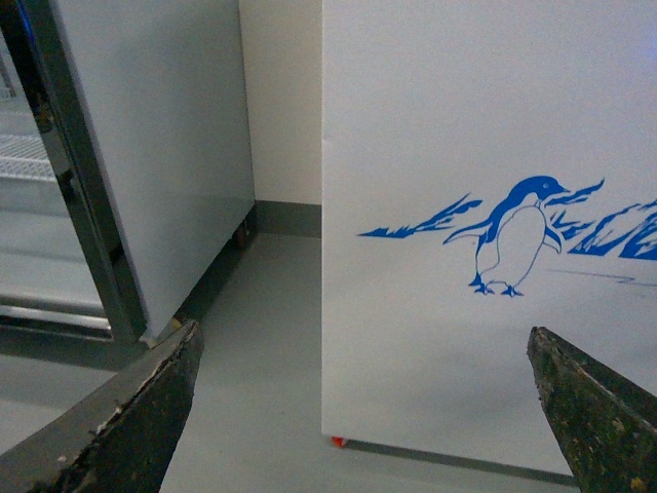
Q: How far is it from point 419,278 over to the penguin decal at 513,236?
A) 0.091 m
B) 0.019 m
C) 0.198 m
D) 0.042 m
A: A
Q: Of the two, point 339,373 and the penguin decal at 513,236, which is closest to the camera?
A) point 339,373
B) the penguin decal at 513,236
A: B
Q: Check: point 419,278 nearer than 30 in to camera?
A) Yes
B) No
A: A
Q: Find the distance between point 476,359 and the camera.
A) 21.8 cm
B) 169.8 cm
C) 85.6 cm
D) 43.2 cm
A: D
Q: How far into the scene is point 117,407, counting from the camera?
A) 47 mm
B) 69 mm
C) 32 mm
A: B
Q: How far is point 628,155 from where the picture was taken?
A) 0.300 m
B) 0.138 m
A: A
